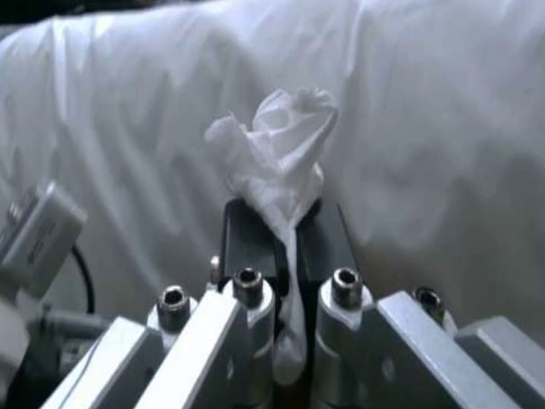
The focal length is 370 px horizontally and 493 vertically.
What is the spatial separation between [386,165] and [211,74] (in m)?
0.138

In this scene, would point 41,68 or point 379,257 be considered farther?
point 41,68

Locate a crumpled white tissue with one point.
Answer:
(277, 150)

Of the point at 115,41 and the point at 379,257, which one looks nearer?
the point at 379,257

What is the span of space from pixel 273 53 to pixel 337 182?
84 mm

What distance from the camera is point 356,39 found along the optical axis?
245 mm

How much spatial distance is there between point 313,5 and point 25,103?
29.6 cm

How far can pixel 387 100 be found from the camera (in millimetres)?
232

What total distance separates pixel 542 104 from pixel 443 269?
0.271 feet

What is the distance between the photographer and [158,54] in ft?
0.985

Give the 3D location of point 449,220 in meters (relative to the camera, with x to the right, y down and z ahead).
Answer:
(0.101, 0.007, 0.218)

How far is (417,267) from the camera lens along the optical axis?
22.6 cm

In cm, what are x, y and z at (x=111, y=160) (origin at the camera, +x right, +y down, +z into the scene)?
(-14.0, -2.8, 30.8)

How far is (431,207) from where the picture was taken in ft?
0.724

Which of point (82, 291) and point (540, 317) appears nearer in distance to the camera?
point (540, 317)

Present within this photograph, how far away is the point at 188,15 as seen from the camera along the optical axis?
302mm

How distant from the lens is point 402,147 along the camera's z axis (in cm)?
22.7

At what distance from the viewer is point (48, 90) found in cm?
34.1
